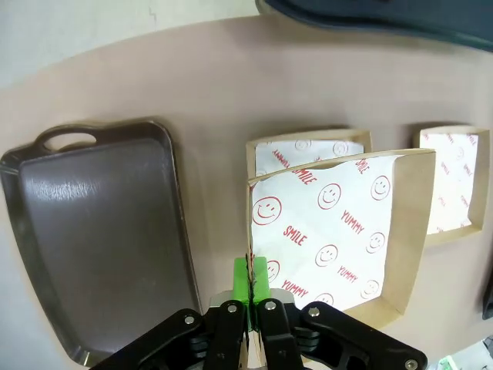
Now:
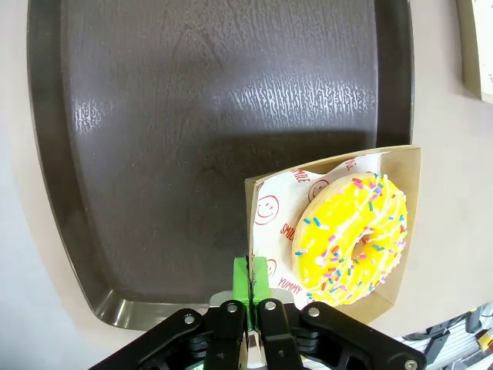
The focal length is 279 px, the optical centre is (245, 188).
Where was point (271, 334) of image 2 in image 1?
on the gripper
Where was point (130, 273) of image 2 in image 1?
[84, 339]
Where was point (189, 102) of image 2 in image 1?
[90, 269]
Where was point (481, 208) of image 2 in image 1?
hidden
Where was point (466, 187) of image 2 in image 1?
hidden
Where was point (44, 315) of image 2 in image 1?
[45, 355]
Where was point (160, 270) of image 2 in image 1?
[97, 340]
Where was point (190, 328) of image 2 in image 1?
on the gripper
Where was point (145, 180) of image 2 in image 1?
[81, 300]
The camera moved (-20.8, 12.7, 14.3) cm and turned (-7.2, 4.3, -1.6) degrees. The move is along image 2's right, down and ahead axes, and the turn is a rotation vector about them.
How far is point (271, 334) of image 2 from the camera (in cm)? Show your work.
In image 1: it moves with the camera, so can't triangulate
Depth by eye ≈ 8.3 cm
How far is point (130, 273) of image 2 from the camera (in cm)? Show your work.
In image 1: (84, 339)
Lens distortion: too large to triangulate
Depth by eye ≈ 24.4 cm
